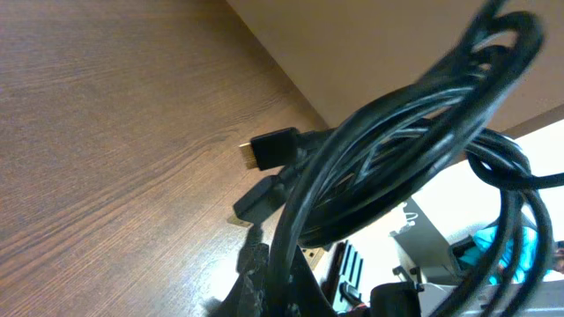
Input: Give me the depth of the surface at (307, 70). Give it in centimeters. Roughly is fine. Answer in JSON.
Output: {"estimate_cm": 84}
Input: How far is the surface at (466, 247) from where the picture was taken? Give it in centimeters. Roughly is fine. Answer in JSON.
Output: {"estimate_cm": 221}
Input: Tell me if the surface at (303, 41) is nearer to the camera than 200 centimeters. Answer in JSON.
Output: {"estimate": true}
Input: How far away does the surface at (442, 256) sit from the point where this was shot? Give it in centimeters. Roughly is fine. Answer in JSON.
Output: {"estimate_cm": 270}
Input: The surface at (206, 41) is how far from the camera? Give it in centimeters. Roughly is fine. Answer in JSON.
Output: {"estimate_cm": 65}
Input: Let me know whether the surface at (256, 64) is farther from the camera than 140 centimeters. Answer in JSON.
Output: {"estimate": false}
